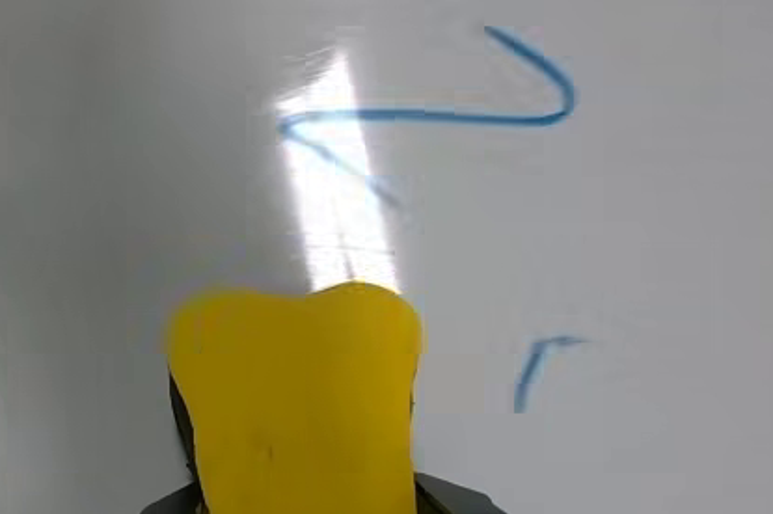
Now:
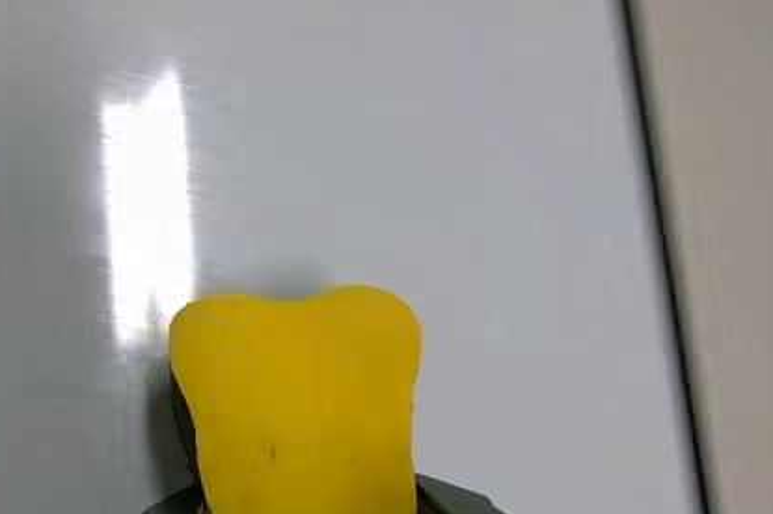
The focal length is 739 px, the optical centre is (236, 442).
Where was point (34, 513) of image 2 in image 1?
hidden
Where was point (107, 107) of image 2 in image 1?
out of view
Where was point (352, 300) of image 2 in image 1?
moved
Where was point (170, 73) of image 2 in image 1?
out of view
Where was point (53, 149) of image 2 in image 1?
out of view
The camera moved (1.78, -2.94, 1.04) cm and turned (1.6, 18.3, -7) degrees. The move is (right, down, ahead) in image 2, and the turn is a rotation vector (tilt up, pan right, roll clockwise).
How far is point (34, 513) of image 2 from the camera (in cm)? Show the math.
In image 1: hidden, so can't triangulate
Depth: about 11.4 cm
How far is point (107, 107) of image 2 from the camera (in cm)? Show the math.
In image 1: out of view, so can't triangulate
Depth: about 12.3 cm
